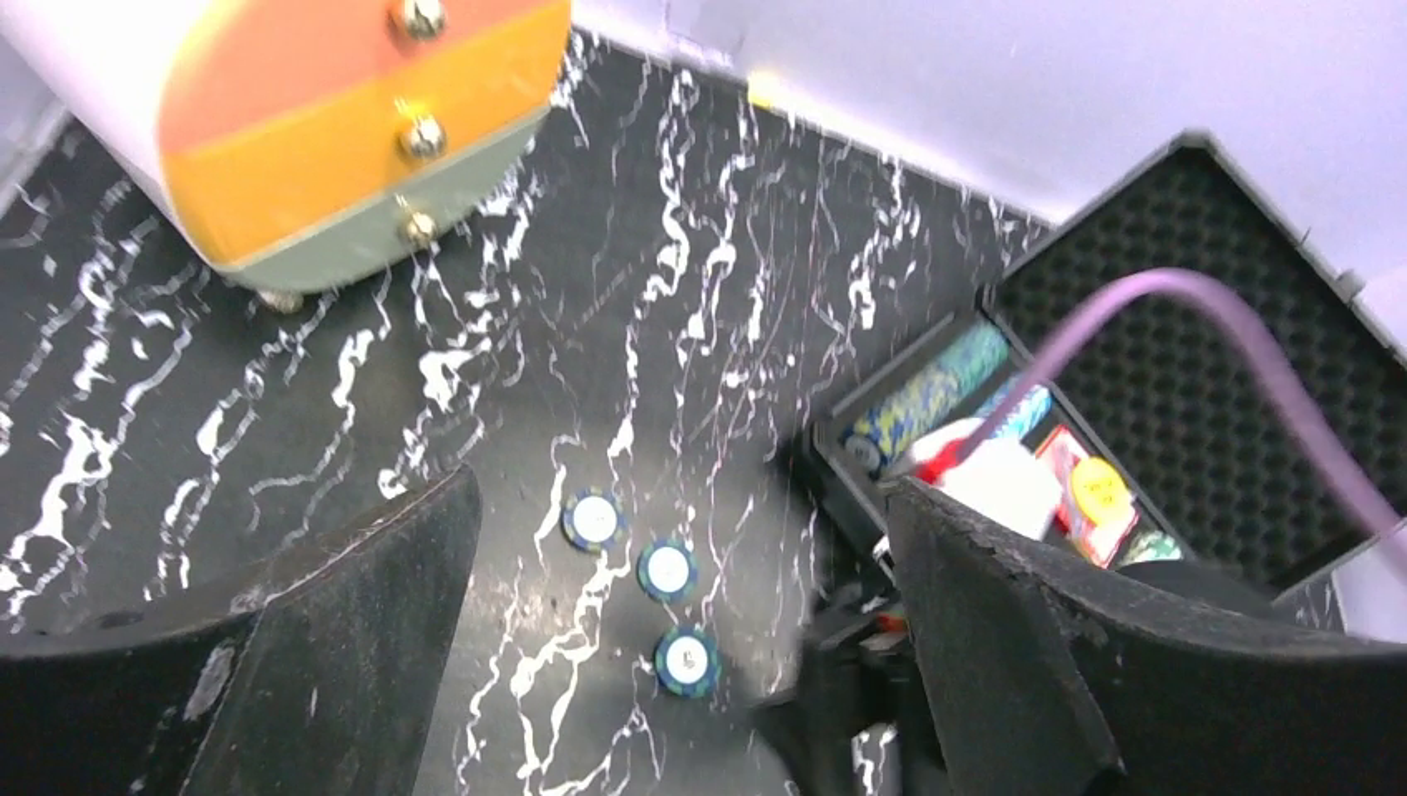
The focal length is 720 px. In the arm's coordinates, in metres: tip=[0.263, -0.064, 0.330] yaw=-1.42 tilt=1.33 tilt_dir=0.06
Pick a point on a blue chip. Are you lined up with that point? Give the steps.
Blue chip: pixel (666, 567)
Spot straight below the gripper: (495, 648)
Gap right in the picture ~ 0.101 m
Gap up in the picture ~ 0.053 m
Picture right, in the arm's axes = (cos(yaw), sin(yaw)) = (cos(-1.42), sin(-1.42)) = (0.150, -0.989)
Picture up, in the arm's axes = (-sin(yaw), cos(yaw)) = (0.989, 0.150)
Move = gap right * picture right + gap up * picture up = 0.101 * (0.150, -0.989) + 0.053 * (0.989, 0.150) = (0.068, -0.092) m
Goal = tip + move = (0.263, -0.064) + (0.068, -0.092) = (0.331, -0.156) m
Length of the move = sqrt(0.068**2 + (-0.092)**2) = 0.114 m
Lined up (within 0.02 m)? 0.114 >= 0.02, so no
